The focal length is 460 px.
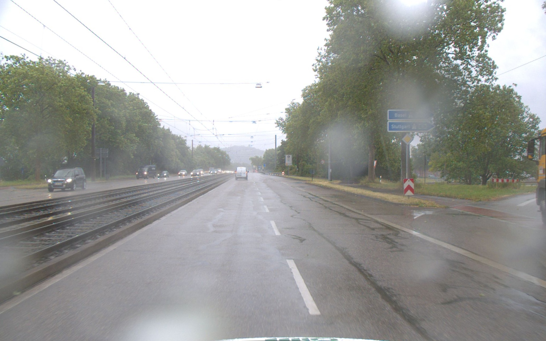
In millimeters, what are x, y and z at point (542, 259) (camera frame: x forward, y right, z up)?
(8285, 4777, -1570)

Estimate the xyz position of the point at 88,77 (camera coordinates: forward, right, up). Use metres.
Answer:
(74.16, -30.54, 13.95)

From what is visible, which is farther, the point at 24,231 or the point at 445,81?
the point at 445,81

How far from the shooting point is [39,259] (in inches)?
326

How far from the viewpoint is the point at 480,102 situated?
3503 centimetres

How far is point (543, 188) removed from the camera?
14.5m

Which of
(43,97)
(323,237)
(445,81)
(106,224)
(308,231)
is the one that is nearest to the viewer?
(323,237)

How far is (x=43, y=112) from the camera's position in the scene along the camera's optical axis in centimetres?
5214

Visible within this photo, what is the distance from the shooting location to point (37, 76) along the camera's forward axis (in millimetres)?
46452

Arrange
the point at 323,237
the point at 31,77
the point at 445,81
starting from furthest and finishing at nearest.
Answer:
the point at 31,77 → the point at 445,81 → the point at 323,237

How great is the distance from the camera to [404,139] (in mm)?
22057

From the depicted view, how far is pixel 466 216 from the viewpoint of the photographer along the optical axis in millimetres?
16214

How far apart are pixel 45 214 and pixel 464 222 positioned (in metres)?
15.1

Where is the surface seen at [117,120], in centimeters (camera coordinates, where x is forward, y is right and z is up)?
(7876, -2745, 774)

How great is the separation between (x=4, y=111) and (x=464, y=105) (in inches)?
1782

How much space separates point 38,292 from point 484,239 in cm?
924

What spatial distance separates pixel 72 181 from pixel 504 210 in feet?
94.4

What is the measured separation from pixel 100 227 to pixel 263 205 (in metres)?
7.83

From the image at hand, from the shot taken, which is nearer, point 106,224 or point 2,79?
point 106,224

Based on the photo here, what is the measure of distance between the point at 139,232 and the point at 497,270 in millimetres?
7962

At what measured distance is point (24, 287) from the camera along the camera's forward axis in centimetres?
571

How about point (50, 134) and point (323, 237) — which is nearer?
point (323, 237)

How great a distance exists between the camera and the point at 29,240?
10.9 metres
